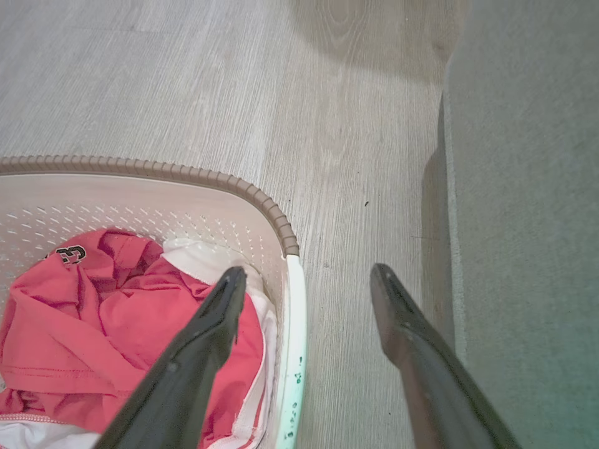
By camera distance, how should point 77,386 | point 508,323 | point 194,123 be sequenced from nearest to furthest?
point 508,323, point 77,386, point 194,123

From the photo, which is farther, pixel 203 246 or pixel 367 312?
pixel 367 312

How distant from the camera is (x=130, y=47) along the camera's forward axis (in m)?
0.485

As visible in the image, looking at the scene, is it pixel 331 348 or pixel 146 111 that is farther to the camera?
pixel 146 111

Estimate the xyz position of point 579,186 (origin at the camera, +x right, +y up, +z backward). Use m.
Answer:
(0.124, 0.017, -0.131)

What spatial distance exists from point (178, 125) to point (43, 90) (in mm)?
231

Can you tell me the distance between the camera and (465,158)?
229 mm

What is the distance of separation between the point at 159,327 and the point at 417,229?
0.284 metres

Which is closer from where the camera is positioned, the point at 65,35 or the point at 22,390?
the point at 22,390

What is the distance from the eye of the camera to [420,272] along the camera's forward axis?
33.9cm

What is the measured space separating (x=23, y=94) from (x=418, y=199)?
58.8cm

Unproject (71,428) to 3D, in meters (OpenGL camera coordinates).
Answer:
(-0.176, -0.158, -0.233)

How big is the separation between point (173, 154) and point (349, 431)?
0.371 metres

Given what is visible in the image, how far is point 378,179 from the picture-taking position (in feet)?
1.258

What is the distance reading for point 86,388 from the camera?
223 millimetres

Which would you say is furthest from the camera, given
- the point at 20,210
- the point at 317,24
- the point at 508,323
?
the point at 317,24

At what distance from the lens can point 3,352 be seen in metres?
0.254

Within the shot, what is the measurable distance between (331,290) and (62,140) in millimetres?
410

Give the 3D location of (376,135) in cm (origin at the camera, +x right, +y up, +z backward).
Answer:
(10.3, 12.0, -41.0)

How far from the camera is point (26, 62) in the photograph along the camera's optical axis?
0.478m

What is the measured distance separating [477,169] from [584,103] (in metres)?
0.081

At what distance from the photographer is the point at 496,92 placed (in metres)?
0.200

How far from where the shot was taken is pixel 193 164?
396mm
